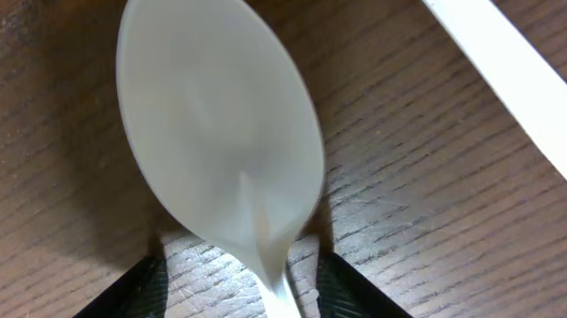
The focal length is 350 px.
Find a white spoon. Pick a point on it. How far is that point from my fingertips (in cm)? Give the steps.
Where the fingertips would meet: pixel (234, 282), depth ≈ 9.5 cm
White spoon: pixel (218, 114), depth ≈ 7.9 cm
Forward = object depth − fingertip depth = 7.9 − 9.5 = -1.6 cm
Right of the fingertips ≈ -0.4 cm
Down from the fingertips ≈ -4.4 cm
Straight-line distance = √(forward² + right² + down²) = √((-1.6)² + (-0.4)² + (-4.4)²) = 4.7 cm
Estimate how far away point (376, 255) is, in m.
0.09
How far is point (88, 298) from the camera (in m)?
0.10
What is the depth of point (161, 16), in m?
0.07
